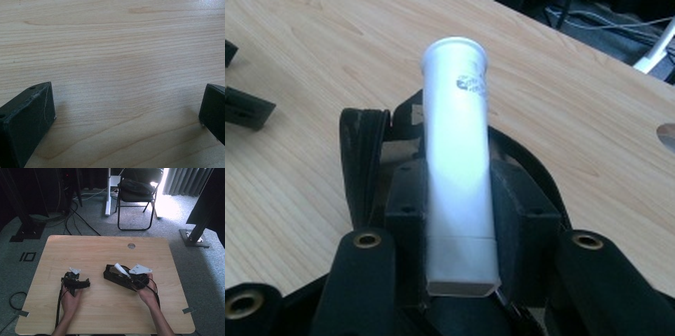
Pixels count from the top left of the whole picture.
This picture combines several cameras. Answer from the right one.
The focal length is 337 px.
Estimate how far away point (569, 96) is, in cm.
33.3
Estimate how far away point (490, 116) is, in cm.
30.1
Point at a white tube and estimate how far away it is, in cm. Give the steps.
Pixel: (455, 142)
Opposite edges: (428, 168), (489, 167)
Size in pixels = sqrt((489 - 428)**2 + (168 - 167)**2) = 61 px
True size ~ 1.9 cm
Distance = focal length * true size / size in pixels = 337 * 1.9 / 61 = 10.5 cm
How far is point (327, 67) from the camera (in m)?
0.324
